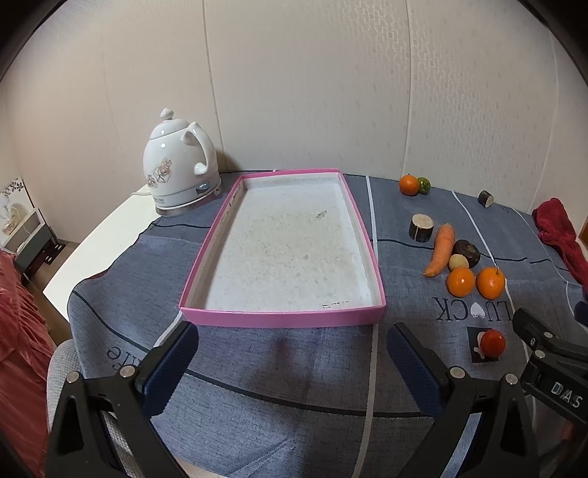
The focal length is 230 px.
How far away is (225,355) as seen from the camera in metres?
0.181

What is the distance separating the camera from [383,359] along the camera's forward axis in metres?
0.168

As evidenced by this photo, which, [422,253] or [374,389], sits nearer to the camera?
[374,389]

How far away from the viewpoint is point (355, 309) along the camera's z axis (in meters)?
0.174

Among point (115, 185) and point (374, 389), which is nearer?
point (374, 389)

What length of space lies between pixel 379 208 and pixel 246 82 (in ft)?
1.148

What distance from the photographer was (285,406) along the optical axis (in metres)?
0.146

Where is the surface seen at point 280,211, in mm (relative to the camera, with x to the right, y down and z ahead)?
(-18, -70, 344)

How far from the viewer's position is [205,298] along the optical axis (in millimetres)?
230

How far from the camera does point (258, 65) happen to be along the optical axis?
1.019 feet

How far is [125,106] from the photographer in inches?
15.26

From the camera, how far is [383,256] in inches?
10.14

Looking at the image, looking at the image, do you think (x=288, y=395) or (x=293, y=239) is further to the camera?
(x=293, y=239)

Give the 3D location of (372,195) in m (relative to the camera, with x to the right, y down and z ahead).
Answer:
(0.142, -0.109, 0.370)

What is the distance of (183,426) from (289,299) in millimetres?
159

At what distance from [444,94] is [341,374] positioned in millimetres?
468

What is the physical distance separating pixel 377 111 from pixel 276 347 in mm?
411

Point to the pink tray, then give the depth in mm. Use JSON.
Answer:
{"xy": [283, 318], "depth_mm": 185}
